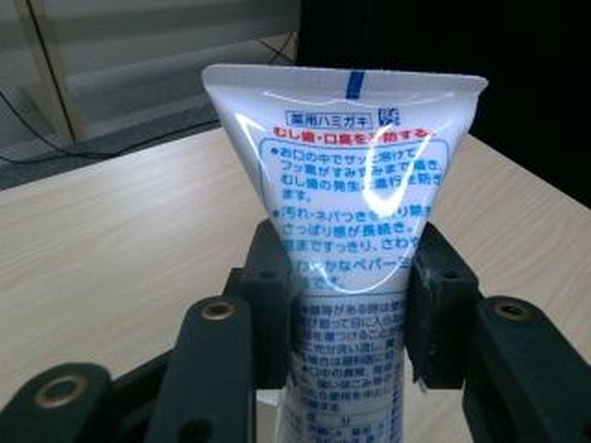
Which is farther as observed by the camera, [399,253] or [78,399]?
[399,253]

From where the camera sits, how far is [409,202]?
3.37 inches

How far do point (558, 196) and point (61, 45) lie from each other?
140.1 centimetres

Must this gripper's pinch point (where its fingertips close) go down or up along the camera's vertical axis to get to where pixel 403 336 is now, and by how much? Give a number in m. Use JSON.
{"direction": "down", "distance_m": 0.019}

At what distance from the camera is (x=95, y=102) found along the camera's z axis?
5.357 feet

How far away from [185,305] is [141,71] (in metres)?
1.82

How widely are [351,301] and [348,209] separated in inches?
0.77

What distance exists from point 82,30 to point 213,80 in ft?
4.79

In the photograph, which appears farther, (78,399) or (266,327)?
(266,327)

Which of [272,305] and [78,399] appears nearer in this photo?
[78,399]

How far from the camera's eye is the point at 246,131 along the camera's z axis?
3.41 inches

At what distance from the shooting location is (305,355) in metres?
0.09

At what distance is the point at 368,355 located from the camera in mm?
86

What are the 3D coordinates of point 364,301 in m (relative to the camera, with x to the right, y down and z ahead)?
(0.015, 0.017, 0.085)

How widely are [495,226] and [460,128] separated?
369 mm

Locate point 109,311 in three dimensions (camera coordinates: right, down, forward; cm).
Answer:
(-13.7, 6.6, 29.8)

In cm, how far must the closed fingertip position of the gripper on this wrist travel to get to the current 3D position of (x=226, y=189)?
30.6

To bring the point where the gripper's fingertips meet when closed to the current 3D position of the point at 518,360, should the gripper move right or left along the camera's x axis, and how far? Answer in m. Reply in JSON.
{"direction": "right", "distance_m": 0.021}

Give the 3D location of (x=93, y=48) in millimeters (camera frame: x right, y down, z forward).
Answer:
(-663, -566, 1322)

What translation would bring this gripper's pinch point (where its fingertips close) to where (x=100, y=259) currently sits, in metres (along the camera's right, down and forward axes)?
(-0.170, 0.023, 0.215)

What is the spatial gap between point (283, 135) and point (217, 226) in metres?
0.29

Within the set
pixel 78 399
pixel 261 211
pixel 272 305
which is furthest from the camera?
pixel 261 211

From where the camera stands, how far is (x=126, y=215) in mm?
364

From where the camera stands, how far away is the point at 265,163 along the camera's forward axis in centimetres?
8.7

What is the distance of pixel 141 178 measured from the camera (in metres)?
0.40

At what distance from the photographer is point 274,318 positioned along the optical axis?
0.08 m

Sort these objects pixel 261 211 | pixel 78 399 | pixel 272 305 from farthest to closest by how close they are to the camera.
pixel 261 211
pixel 272 305
pixel 78 399
